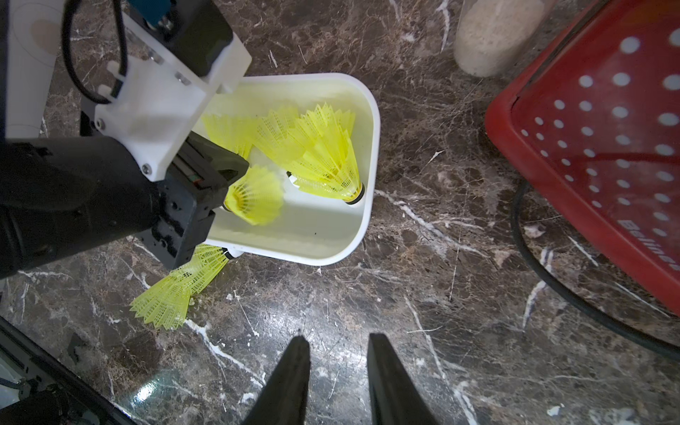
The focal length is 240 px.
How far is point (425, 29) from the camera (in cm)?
25.9
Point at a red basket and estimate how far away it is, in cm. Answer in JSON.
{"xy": [584, 121], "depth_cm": 13.6}
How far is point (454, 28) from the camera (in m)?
0.251
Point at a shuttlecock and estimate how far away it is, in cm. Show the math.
Position in the image: (253, 201)
Opposite edges: (242, 218), (272, 172)
Span in pixels = √((272 − 242)² + (218 − 172)²) = 55 px
True span ≈ 6.3 cm
Distance = focal length × true span / span in pixels = 240 × 6.3 / 55 = 27.5 cm
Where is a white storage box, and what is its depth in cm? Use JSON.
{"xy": [317, 231], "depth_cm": 27.9}
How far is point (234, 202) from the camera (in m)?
0.272
